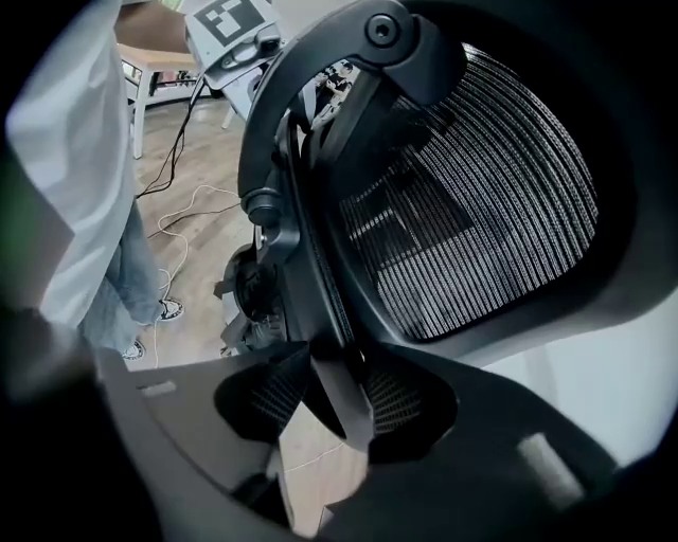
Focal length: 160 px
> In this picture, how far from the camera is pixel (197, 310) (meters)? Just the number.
0.733
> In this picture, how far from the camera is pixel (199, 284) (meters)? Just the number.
0.793
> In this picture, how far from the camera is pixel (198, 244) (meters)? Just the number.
0.862
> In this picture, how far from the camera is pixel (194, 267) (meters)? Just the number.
0.800
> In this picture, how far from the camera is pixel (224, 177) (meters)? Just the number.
1.156
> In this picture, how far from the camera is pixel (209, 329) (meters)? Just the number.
0.740
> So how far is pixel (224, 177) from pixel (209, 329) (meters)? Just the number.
1.287
